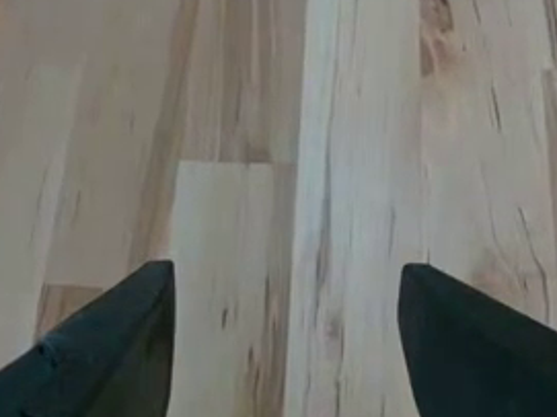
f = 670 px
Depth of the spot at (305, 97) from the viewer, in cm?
26.0 centimeters

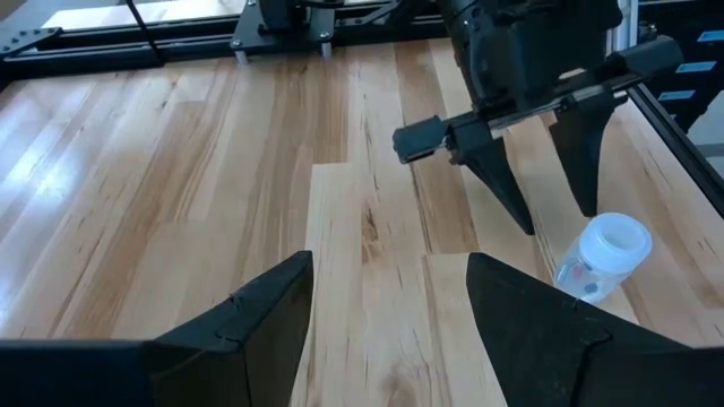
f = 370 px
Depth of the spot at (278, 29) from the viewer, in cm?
46.0 centimeters

